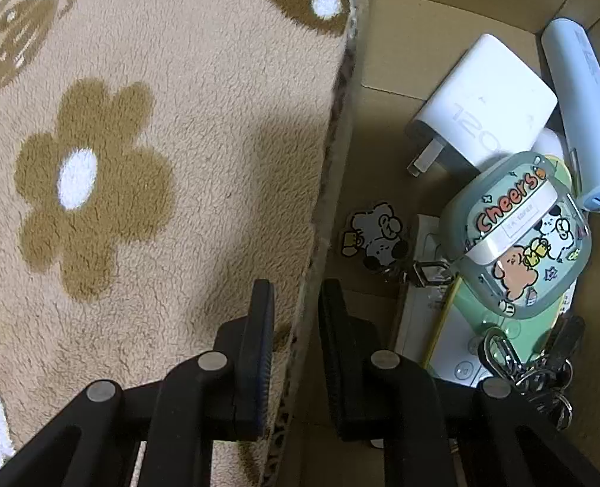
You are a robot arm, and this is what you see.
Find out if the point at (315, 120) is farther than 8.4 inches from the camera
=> no
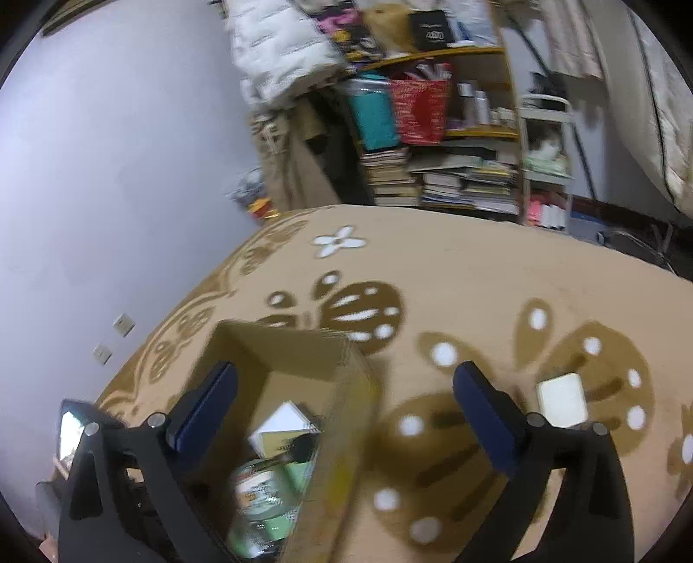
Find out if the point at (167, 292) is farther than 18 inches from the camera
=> yes
